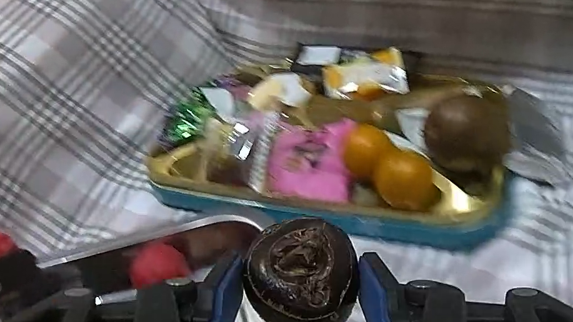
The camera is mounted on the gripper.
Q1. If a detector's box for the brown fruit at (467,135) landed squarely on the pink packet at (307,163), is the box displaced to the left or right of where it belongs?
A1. Left

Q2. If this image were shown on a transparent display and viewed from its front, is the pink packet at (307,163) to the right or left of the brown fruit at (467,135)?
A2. Left

